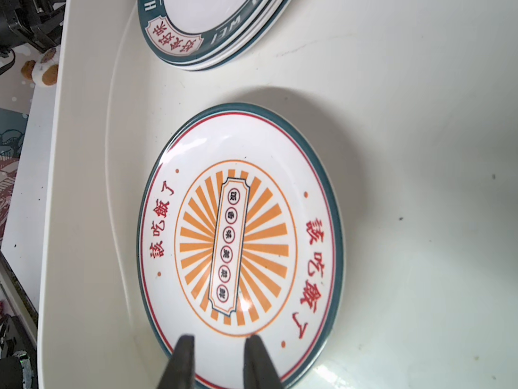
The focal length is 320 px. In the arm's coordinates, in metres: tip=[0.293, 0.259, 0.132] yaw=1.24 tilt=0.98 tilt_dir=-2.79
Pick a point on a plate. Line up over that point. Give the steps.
Plate: at (240, 233)
Where the gripper would land: (332, 309)
Gap right in the image ≈ -0.069 m
Gap up in the image ≈ 0.037 m
Image right, in the arm's axes = (cos(yaw), sin(yaw)) = (cos(1.24), sin(1.24)) = (0.325, 0.946)
Image up, in the arm's axes = (-sin(yaw), cos(yaw)) = (-0.946, 0.325)
Move = gap right × image right + gap up × image up = -0.069 × (0.325, 0.946) + 0.037 × (-0.946, 0.325) = (-0.057, -0.053) m
Target = tip + move = (0.293, 0.259) + (-0.057, -0.053) = (0.236, 0.206) m
Length of the move = √((-0.057)² + (-0.053)²) = 0.078 m
Lined up before the move (within 0.02 m)? 0.078 ≥ 0.02, so no
